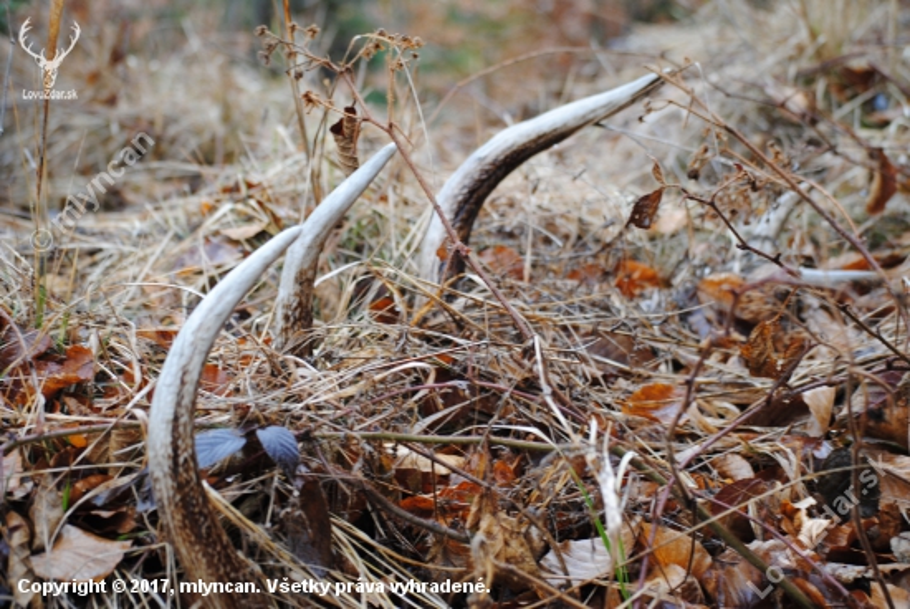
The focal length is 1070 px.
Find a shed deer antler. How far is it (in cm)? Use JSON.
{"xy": [508, 159], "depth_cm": 80.8}
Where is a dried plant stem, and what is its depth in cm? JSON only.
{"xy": [440, 214], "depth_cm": 70.1}
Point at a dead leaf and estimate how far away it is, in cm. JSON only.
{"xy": [80, 556], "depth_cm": 59.1}
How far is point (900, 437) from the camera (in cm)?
69.7
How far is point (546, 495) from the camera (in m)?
0.653
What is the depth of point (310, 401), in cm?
64.6
